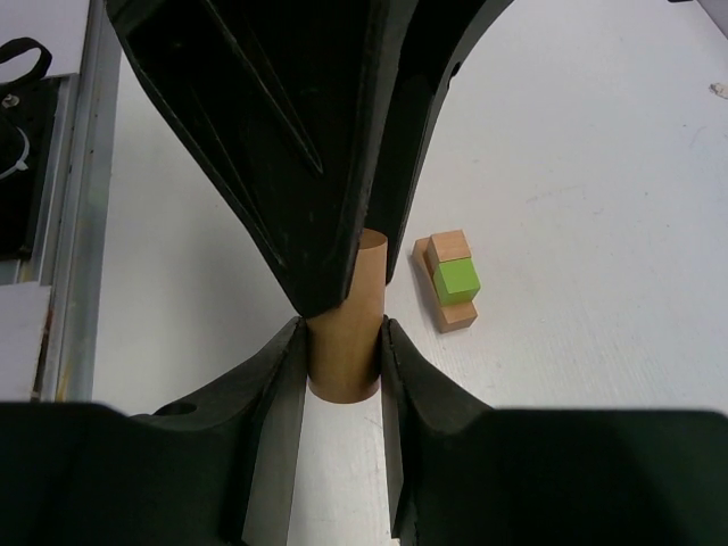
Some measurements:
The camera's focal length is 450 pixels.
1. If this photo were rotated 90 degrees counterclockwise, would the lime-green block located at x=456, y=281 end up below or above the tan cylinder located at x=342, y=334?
above
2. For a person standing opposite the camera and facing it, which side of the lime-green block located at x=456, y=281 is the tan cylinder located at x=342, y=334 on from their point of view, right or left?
right
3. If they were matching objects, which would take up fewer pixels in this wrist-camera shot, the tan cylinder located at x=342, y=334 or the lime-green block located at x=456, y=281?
the lime-green block
